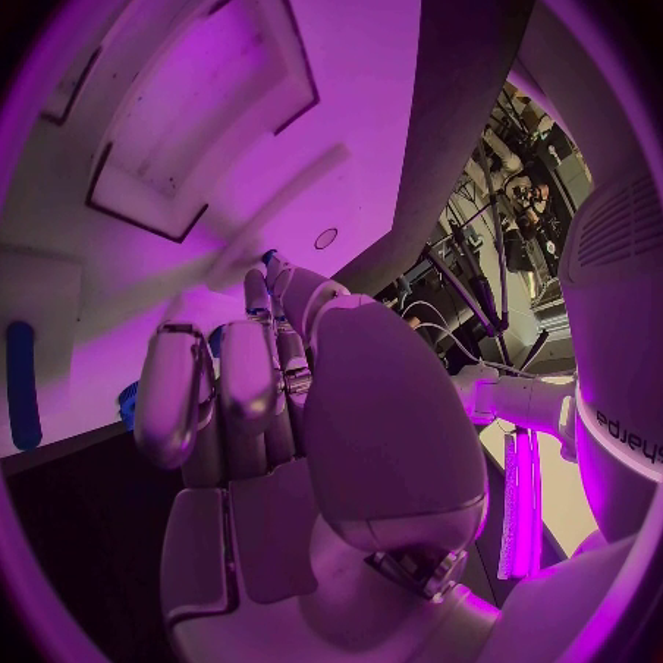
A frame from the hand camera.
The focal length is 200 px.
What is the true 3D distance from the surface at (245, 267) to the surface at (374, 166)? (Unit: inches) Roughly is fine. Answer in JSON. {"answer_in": 4}
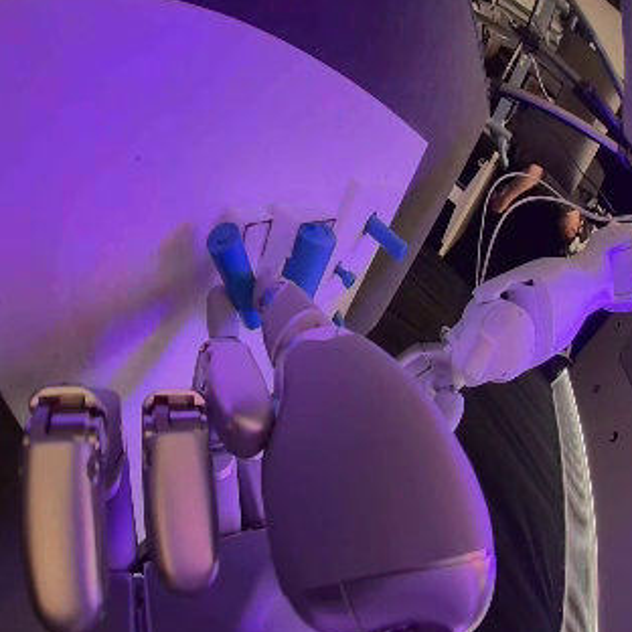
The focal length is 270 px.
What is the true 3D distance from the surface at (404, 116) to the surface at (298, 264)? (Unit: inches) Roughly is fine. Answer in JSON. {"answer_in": 6}
